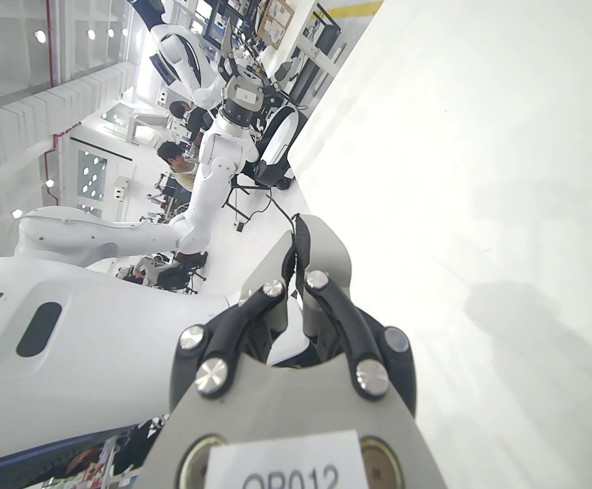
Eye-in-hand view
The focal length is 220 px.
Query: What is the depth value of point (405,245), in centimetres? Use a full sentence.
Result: Point (405,245) sits 28 centimetres from the camera.
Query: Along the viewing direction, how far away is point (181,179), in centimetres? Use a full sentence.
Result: The range from the camera to point (181,179) is 232 centimetres.
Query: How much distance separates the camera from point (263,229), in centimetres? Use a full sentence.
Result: Point (263,229) sits 235 centimetres from the camera.
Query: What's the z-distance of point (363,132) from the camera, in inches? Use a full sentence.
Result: From the viewpoint of this photo, point (363,132) is 16 inches away.
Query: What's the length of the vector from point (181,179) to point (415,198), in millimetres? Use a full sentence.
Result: In the real scene, point (181,179) and point (415,198) are separated by 2574 millimetres, point to point.
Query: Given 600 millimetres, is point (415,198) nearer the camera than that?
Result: Yep
